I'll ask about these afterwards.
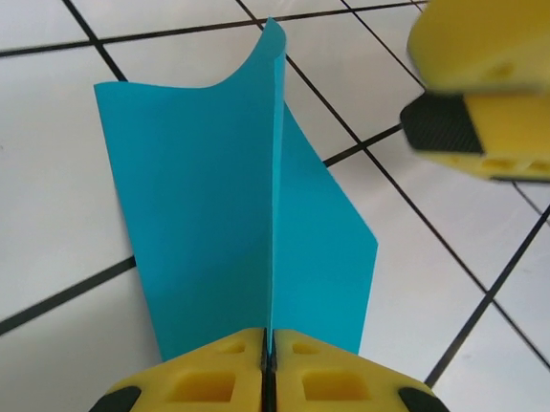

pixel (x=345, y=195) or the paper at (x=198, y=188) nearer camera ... The paper at (x=198, y=188).
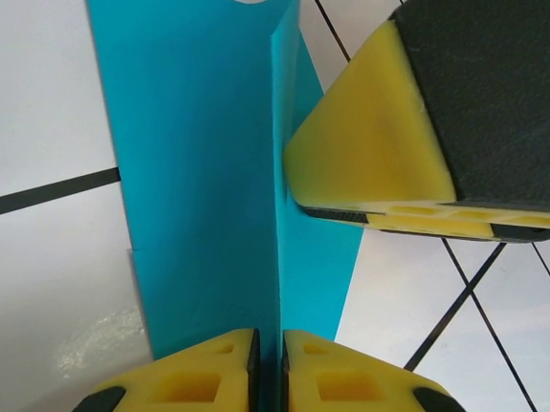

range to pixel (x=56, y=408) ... 74 mm.
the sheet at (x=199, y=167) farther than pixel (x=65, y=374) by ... 36 mm.
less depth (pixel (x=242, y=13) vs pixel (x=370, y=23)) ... Pixel (x=242, y=13).
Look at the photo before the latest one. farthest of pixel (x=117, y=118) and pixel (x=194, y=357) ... Pixel (x=117, y=118).
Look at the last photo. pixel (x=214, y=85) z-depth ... 128 mm.
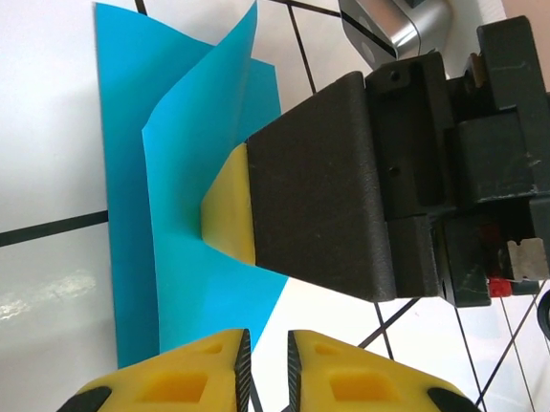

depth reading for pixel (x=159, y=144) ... 141 mm.
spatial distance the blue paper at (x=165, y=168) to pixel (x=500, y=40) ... 111 mm.
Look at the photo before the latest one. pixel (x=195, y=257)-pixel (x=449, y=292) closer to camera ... Pixel (x=195, y=257).
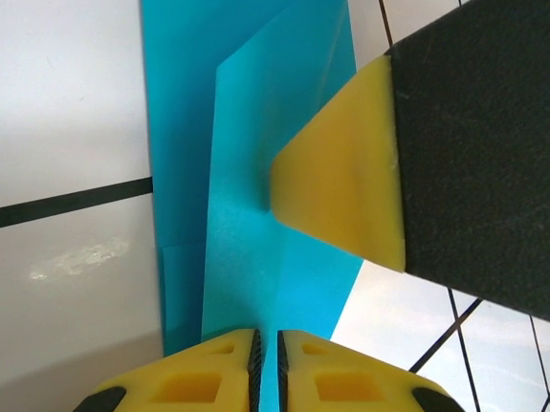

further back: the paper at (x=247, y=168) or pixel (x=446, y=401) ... The paper at (x=247, y=168).
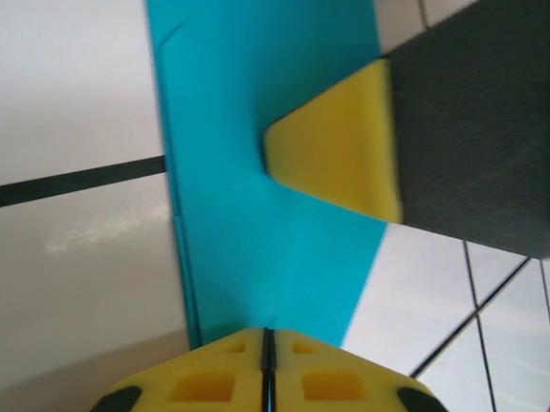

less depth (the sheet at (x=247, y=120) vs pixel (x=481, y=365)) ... The sheet at (x=247, y=120).
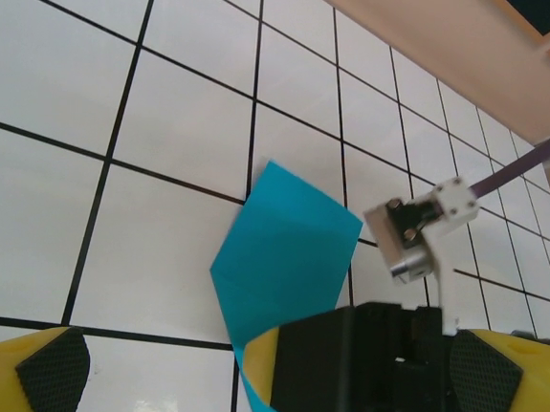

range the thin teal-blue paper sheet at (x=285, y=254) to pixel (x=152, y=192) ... 105 mm.
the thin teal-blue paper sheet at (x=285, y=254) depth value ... 281 mm.
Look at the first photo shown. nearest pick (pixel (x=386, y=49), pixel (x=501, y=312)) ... Pixel (x=501, y=312).
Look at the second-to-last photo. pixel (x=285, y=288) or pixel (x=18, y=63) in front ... Pixel (x=18, y=63).
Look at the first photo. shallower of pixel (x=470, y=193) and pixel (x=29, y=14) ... Pixel (x=29, y=14).
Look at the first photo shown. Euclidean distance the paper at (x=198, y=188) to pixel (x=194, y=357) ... 83 mm.
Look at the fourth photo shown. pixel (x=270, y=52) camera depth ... 115 mm.
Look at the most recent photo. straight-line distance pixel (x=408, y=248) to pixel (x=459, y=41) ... 465 mm.
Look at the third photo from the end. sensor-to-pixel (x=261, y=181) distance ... 108 mm.
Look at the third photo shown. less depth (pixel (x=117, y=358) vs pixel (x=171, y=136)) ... Pixel (x=117, y=358).
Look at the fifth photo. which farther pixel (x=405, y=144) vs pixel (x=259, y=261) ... Pixel (x=259, y=261).
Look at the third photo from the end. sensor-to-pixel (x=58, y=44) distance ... 85 mm.
